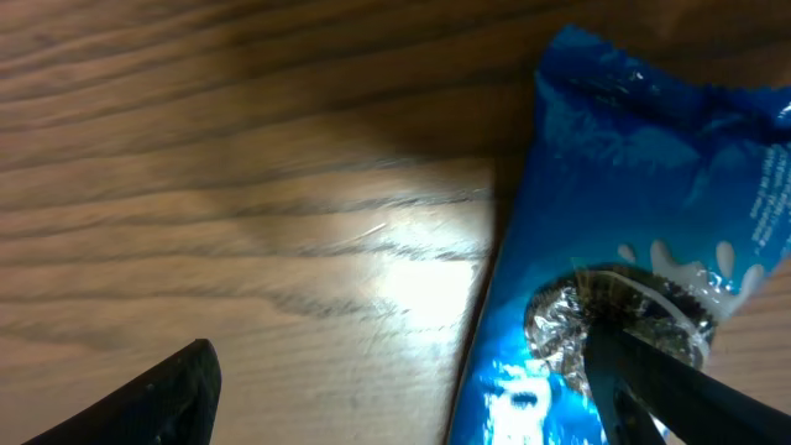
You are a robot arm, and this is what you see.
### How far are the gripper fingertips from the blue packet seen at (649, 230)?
Right now, the blue packet seen at (649, 230) is 6.4 cm from the gripper tips.

